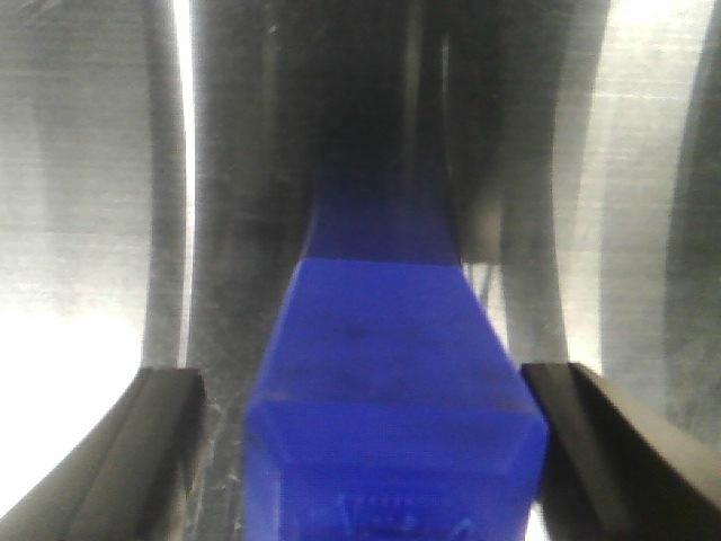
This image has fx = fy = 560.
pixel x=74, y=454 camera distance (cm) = 8
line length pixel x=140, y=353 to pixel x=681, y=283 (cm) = 15
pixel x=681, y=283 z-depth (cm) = 15
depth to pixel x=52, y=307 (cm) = 15
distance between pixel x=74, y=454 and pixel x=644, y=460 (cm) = 8
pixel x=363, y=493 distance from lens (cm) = 8
